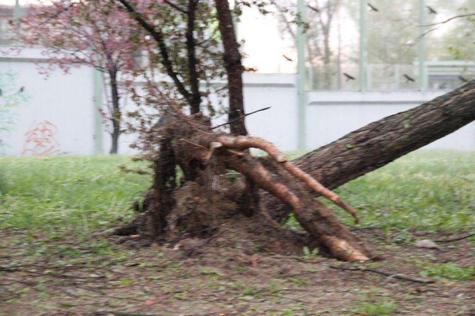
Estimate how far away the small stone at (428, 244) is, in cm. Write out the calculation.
Opposite edges: (414, 244), (437, 245)
Actual size ≈ 23.6 cm
Size in pixels = √((437 - 414)² + (245 - 244)²) = 23 px
Focal length ≈ 1240 px
Distance = focal length · actual size / size in pixels = 1240 · 23.6 / 23 = 1272.3 cm
